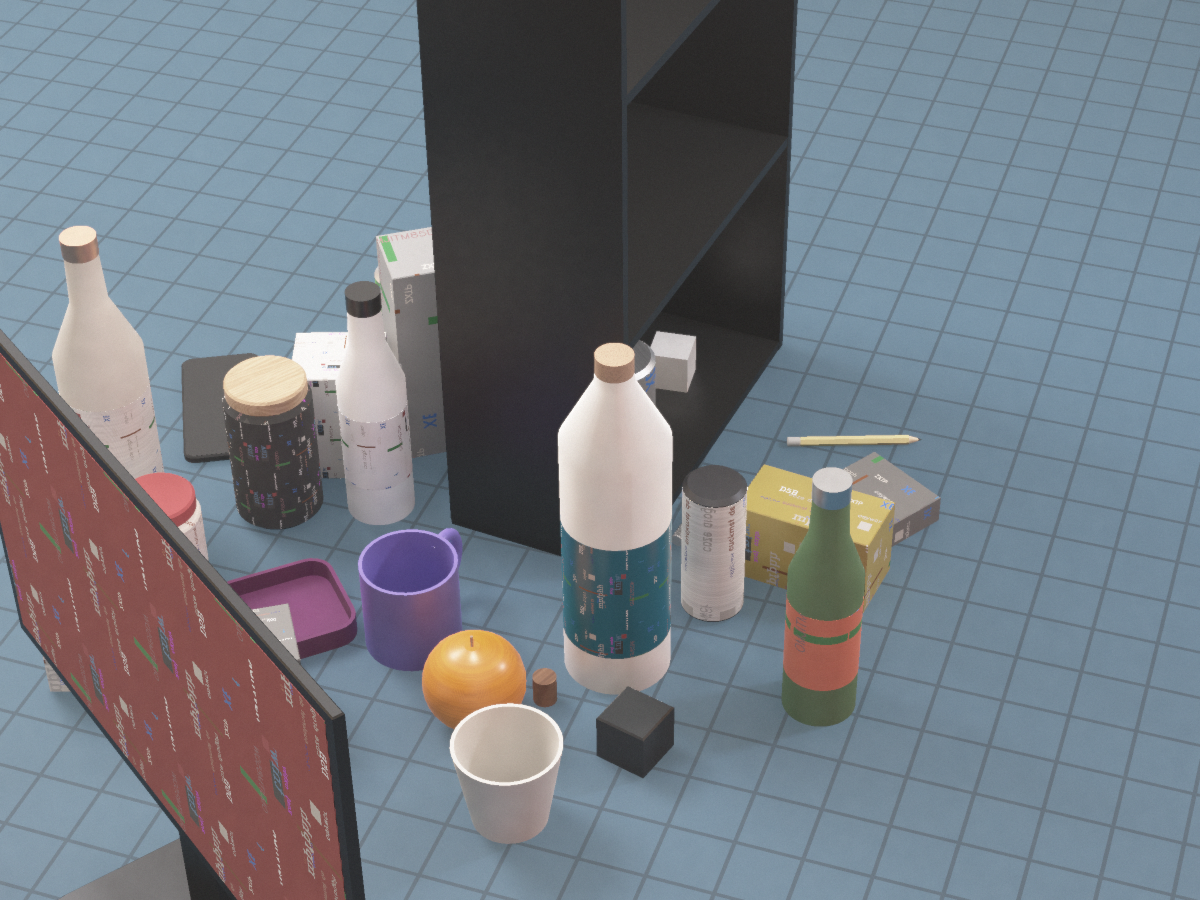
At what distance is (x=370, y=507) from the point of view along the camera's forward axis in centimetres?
210.0

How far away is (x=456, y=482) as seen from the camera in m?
2.078

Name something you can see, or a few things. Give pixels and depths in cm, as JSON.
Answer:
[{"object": "pencil", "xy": [851, 440], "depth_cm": 218.7}, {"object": "cup", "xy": [507, 757], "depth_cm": 184.5}]

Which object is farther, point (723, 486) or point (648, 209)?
point (648, 209)

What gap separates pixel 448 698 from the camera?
6.118 feet

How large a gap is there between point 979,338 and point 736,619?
1.553 ft

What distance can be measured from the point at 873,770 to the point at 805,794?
6.0cm

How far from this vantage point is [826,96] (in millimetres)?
2686

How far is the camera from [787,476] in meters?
2.038

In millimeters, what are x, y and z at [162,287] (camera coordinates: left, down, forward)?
(441, -164, 2405)

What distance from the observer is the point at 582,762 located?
1.882 m

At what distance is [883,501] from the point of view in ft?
6.597

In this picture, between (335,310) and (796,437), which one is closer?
(796,437)

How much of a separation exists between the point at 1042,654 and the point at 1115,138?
2.750 ft

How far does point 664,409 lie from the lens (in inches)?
87.50

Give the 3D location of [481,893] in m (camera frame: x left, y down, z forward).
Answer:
(0.088, 0.331, 1.778)

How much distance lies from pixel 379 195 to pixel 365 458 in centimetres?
54.7

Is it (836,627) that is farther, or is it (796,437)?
(796,437)
